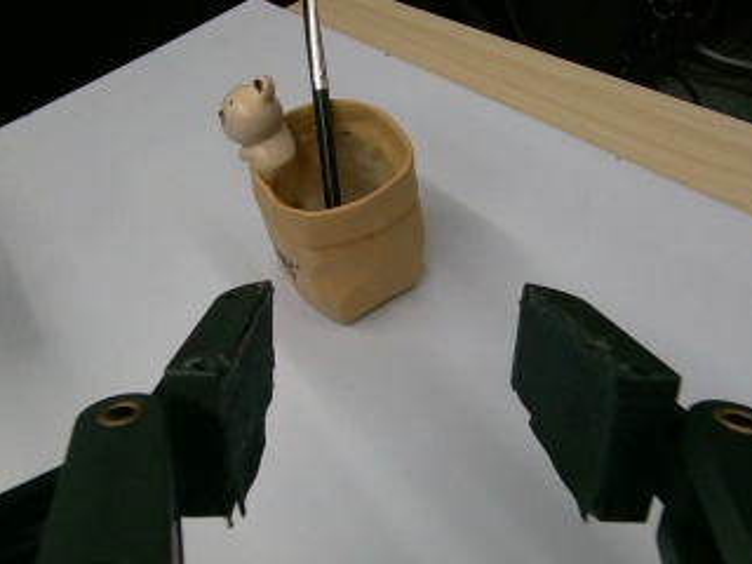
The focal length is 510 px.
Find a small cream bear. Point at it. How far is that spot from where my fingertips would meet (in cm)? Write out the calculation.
Where the fingertips would meet: pixel (385, 311), depth ~ 11.2 cm
Small cream bear: pixel (252, 125), depth ~ 20.7 cm
Ahead = object depth - fingertip depth = 20.7 - 11.2 = 9.5 cm
Right of the fingertips ~ -4.6 cm
Down from the fingertips ~ -7.0 cm
Total distance = sqrt(ahead**2 + right**2 + down**2) = sqrt(9.5**2 + (-4.6)**2 + (-7.0)**2) = 12.7 cm
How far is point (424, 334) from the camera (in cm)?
24.1
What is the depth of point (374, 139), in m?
0.238
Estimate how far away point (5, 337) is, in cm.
29.0
